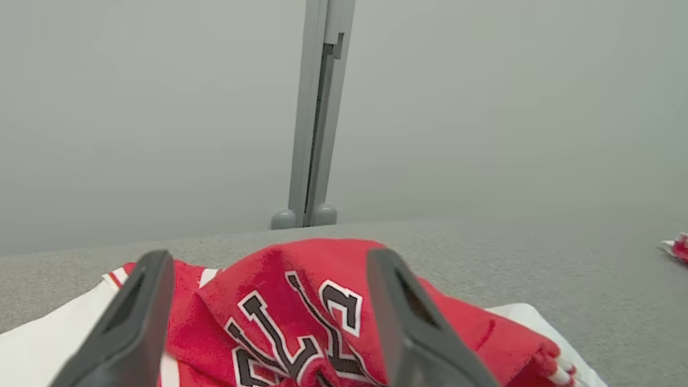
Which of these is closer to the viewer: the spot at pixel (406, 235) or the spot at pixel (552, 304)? spot at pixel (552, 304)
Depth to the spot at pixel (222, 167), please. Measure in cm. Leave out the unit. 68.5
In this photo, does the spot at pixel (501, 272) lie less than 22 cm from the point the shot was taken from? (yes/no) no
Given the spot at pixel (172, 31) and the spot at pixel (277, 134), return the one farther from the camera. spot at pixel (277, 134)
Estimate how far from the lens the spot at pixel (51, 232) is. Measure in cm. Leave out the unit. 62.1
